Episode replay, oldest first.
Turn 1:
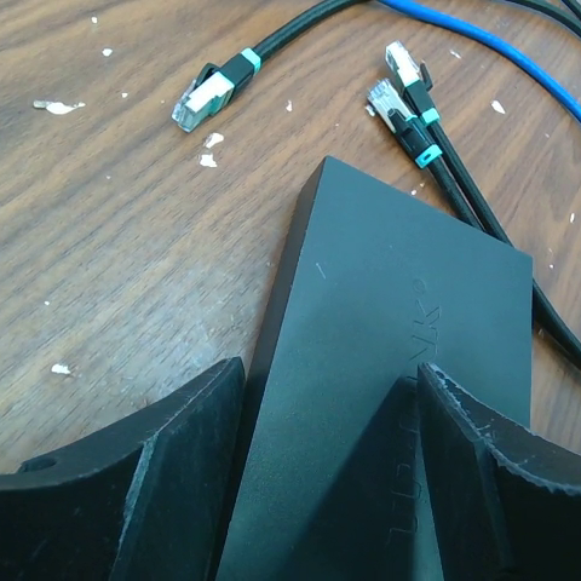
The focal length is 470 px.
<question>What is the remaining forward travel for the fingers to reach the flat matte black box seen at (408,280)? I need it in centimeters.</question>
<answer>3.3</answer>
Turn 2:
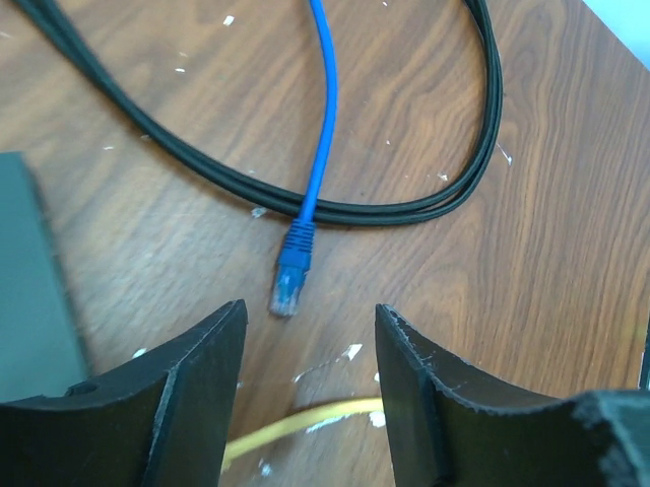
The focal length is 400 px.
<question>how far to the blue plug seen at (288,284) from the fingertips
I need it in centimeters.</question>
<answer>3.5</answer>
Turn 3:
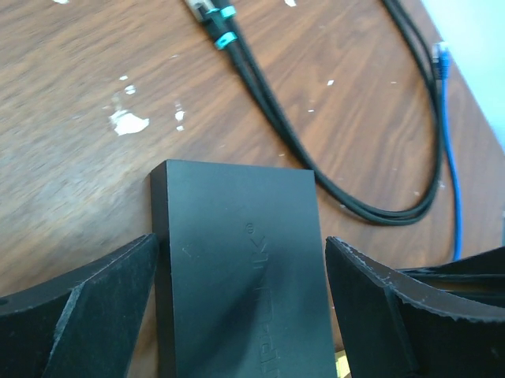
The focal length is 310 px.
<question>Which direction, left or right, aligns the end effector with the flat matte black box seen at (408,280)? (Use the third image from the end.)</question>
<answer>right</answer>
